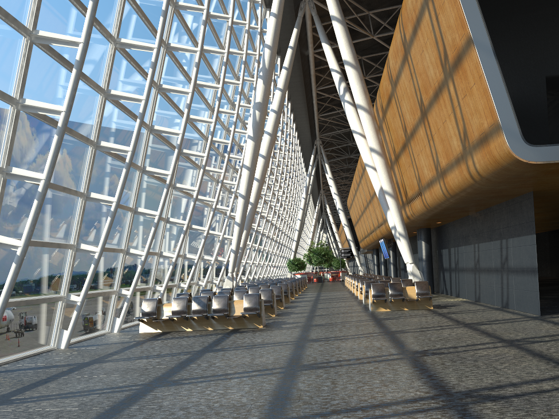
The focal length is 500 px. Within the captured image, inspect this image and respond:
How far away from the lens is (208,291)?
19060mm

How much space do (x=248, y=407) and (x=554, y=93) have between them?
15.6 metres

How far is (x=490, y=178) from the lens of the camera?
1063cm

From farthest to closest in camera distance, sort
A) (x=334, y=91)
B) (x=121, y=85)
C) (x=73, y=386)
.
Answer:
(x=334, y=91), (x=121, y=85), (x=73, y=386)

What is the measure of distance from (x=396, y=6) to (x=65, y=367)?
98.7 feet

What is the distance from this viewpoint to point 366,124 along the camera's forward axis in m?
19.6

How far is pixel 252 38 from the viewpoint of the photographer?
2411 centimetres

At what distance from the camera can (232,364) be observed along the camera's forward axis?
7.67 m

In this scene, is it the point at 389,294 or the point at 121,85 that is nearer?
the point at 121,85

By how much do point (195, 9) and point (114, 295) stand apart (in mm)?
7902

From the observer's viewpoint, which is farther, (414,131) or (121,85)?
(414,131)

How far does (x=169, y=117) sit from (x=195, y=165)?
10.9 ft

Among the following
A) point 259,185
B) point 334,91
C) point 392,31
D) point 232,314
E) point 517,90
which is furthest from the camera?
point 334,91

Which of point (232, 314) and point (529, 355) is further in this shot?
point (232, 314)

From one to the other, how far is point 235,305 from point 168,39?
7302mm

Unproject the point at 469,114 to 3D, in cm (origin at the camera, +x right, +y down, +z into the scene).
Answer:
(378, -188, 1029)

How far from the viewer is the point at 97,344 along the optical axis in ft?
36.0

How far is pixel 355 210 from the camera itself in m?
41.9

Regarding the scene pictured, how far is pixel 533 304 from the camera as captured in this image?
40.6 ft

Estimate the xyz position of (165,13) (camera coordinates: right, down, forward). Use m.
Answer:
(-2.41, -4.10, 11.13)

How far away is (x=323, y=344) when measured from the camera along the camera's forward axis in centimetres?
926

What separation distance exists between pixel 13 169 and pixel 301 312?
10603 mm

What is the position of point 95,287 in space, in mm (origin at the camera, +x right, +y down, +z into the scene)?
(-4474, 1889, 12176)
